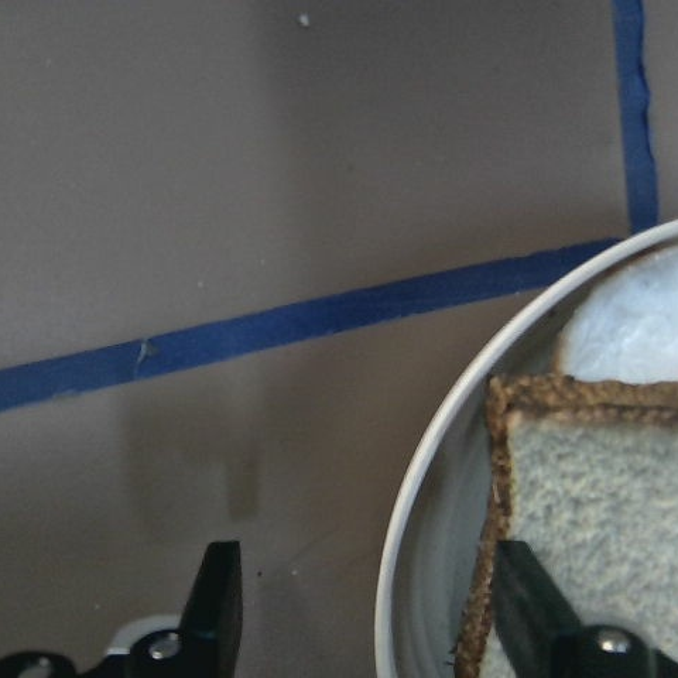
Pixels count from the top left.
<question>If the plate at (441, 502) were slid straight up to the top edge of the photo, would it still be in the left half?</question>
<answer>No.</answer>
<question>Sorting the image centre and the bread at (629, 483) by x descending, which comes first, the centre or the object?</question>
<answer>The object.</answer>
